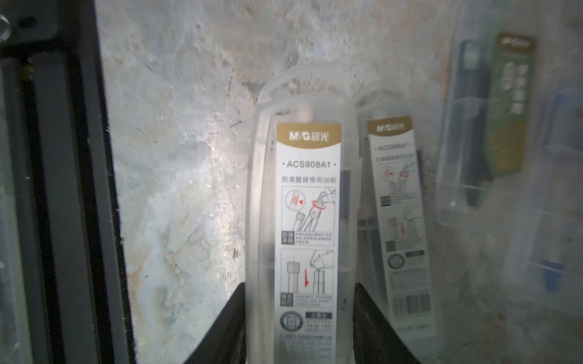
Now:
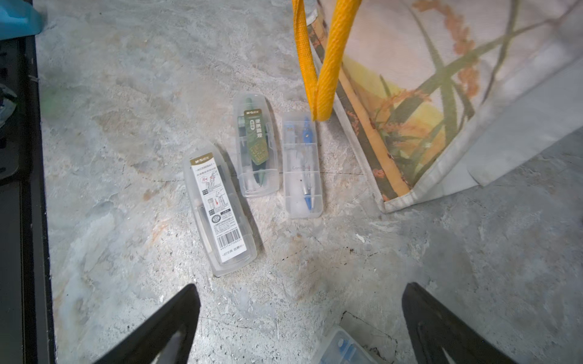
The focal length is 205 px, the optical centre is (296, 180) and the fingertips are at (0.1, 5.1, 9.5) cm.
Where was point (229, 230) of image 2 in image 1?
[415, 290]
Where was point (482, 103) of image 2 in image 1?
out of view
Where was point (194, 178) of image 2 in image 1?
[370, 163]
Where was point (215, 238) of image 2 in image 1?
[389, 297]
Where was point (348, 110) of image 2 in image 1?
out of view
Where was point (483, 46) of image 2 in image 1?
out of view
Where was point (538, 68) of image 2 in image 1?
out of view
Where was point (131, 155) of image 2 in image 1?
[244, 61]
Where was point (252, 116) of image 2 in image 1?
[513, 54]
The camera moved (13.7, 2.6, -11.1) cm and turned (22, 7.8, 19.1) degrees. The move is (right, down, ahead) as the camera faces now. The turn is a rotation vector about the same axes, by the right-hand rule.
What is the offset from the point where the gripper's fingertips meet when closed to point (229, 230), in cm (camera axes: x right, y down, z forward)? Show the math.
In image 1: (415, 290)
Lens distortion: small
Corrected for the turn = (415, 290) rotated by (-22, -7.8, -19.1) degrees = (456, 347)
Parallax in x = 456 − 229 = 227 px
Pixels from centre = 456 − 296 = 160 px
Depth = (focal length × move right − pixels from centre × move ahead) ÷ parallax = (205 × 13.7 − 160 × (-11.1)) ÷ 227 = (2808.5 − (-1776)) ÷ 227 = 4584.5 ÷ 227 = 20.2 cm
Right of the camera ≈ -6.6 cm
Down from the camera ≈ 4.6 cm
Offset = (right, down, depth) − fingertips = (-6.6, 4.6, 20.2) − (0.1, 5.1, 9.5) = (-6.7, -0.5, 10.7) cm
Between the fingers? no
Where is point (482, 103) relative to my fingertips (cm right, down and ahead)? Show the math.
In image 1: out of view, so can't triangulate
Depth by eye ≈ 12.2 cm
Right of the camera ≈ 11.1 cm
Down from the camera ≈ -4.3 cm
Offset = (right, down, depth) − fingertips = (11.1, -4.3, 12.2) − (0.1, 5.1, 9.5) = (11.0, -9.4, 2.7) cm
Between the fingers? no
